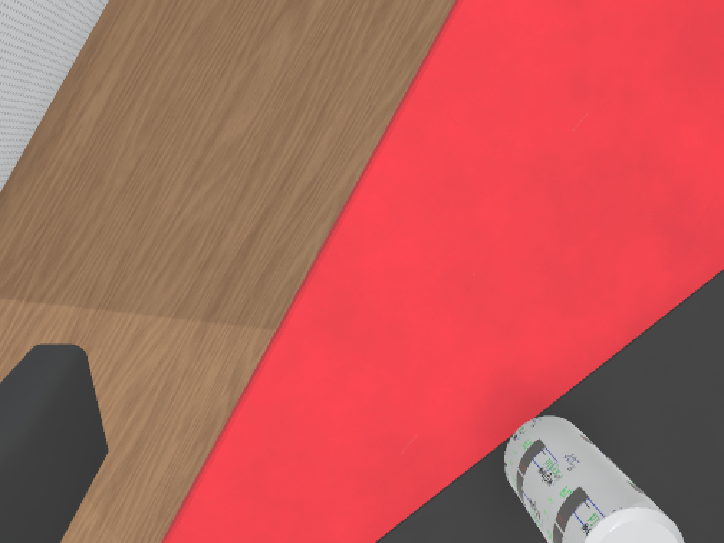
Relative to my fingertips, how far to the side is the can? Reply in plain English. My estimate is 69 mm right.
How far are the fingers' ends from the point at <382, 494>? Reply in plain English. Roughly 370 mm.
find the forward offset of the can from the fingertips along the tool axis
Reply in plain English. I'd say 182 mm.
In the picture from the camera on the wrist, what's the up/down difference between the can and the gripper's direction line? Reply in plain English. It's 207 mm down.
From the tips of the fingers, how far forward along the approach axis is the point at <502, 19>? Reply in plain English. About 363 mm, forward only.
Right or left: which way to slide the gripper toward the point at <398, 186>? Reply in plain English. Easy: left.
